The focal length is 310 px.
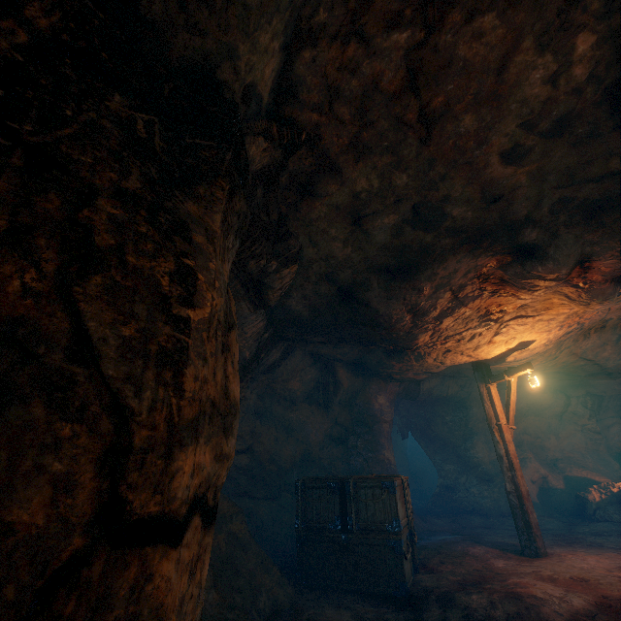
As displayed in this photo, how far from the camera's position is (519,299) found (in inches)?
254

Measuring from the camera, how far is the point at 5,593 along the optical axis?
0.79m

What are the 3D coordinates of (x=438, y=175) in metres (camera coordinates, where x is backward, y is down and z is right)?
(-4.02, -1.75, 1.65)

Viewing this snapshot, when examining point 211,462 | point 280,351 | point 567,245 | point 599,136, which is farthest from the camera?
point 280,351

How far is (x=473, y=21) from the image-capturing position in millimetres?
2676

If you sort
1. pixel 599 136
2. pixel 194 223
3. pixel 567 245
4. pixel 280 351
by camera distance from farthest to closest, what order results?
pixel 280 351, pixel 567 245, pixel 599 136, pixel 194 223

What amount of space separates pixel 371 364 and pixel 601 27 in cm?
863

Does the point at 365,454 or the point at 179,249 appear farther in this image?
the point at 365,454

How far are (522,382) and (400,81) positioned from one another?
1483 centimetres

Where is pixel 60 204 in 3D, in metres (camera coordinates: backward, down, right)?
(-1.33, -0.45, -1.07)

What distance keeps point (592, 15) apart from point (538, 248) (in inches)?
121

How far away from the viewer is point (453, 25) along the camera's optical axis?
2.69 metres

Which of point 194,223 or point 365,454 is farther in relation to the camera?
point 365,454

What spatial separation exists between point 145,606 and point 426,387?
13.2 meters

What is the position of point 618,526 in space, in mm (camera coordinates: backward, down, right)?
(-10242, 7122, 10162)

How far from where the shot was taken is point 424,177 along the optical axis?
4.03 m

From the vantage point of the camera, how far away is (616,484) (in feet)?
40.8

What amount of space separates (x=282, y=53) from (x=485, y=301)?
5.86m

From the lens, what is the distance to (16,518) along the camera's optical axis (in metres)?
0.84

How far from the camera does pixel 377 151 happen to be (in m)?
3.69

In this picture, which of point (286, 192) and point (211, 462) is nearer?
point (211, 462)

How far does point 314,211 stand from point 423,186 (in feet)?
4.91

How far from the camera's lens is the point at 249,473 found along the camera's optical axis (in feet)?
27.7
